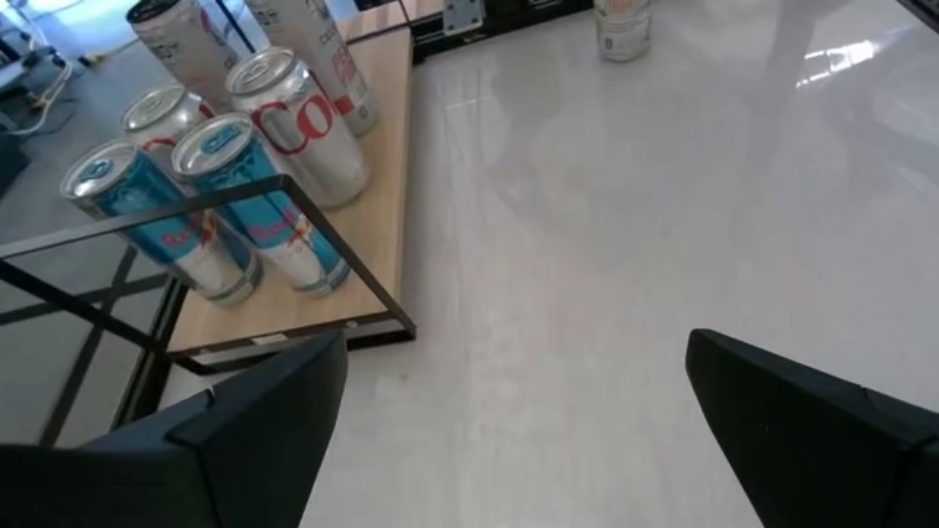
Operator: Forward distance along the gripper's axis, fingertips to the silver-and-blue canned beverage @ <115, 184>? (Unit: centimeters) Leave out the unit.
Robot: 19.4
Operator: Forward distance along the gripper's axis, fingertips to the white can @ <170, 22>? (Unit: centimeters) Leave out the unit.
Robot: 32.3
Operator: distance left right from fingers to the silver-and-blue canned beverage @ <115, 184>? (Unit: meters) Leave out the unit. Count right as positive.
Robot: -0.233
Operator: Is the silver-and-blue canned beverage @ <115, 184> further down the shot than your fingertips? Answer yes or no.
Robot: No
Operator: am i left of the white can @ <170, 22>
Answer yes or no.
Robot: No
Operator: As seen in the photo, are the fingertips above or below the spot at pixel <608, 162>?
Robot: Below
